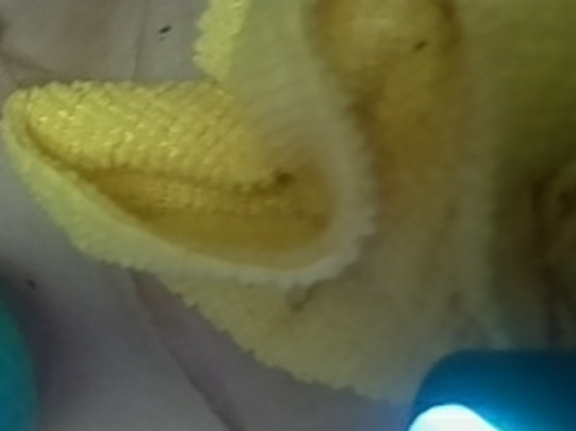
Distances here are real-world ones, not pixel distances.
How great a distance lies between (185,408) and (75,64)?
0.05 meters

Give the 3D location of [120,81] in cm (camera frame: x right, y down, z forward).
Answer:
(-2.2, -1.8, 9.4)

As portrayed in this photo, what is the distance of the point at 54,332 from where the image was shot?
102 millimetres

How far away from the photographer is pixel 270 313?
0.09 metres

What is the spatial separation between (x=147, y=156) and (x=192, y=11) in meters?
0.02

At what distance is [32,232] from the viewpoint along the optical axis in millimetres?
98

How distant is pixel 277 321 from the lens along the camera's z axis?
94 millimetres

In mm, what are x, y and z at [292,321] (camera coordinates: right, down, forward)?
(1, 14, 93)

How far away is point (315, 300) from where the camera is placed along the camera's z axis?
0.09 m

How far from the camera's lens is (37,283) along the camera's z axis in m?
0.10

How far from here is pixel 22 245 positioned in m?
0.10

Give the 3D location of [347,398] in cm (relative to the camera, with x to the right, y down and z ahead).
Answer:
(0.9, 2.8, 11.1)

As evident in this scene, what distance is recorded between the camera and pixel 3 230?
3.82 inches

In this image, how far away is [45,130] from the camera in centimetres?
8.6
